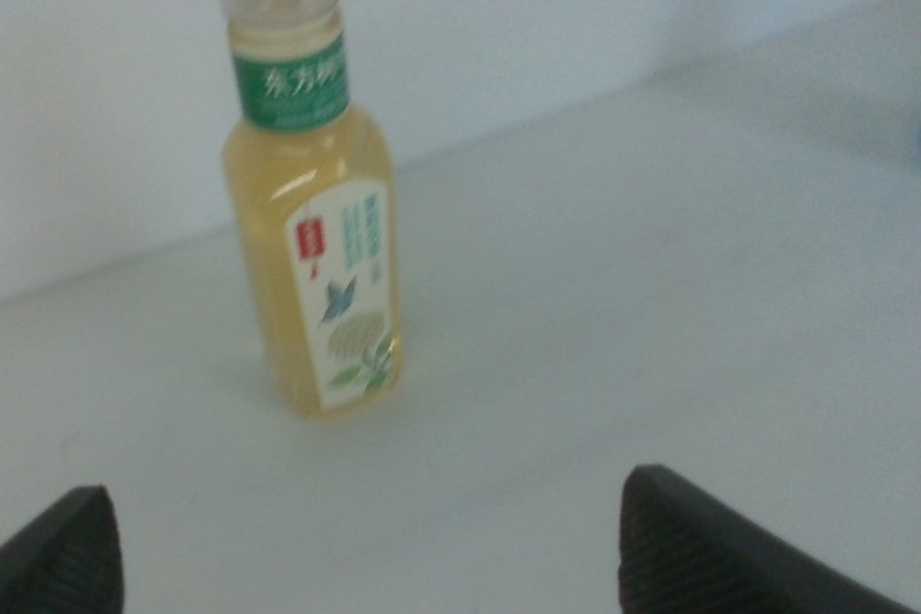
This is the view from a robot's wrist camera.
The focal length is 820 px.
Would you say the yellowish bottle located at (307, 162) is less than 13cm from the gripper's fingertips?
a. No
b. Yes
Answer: a
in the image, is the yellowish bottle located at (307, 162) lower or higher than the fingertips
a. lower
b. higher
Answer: b
